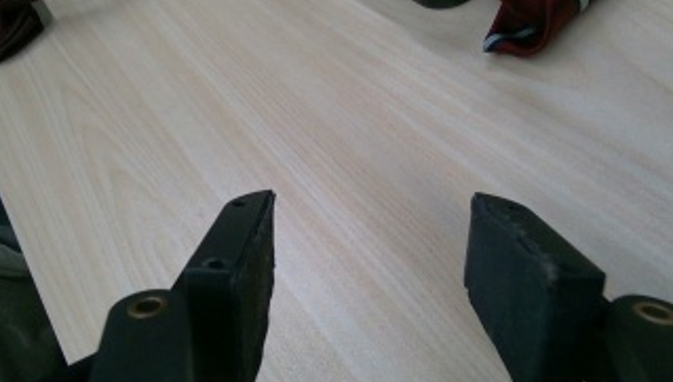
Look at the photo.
Find the real distance, not the image one, between the point at (420, 269) and the point at (475, 136). Roughly is fine.

~54 millimeters.

depth of the point at (524, 294)
Roughly is fine.

~77 millimeters.

Checking: how far is the point at (254, 174) from my camera right now? Roughly is fine.

~205 millimeters.

The point at (475, 136) and the point at (224, 357): which of them is farther from the lens?

The point at (475, 136).

Roughly how far is the point at (224, 357) from the point at (112, 66) in the actual scene? Roughly is fine.

~247 millimeters.

distance from camera to the point at (7, 9)? Roughly is fine.

~298 millimeters.

Camera distance of the point at (420, 269)? Roughly is fine.

~166 millimeters.

I want to know how far the point at (112, 66) is from the camera. Roughly is fine.

~266 millimeters.

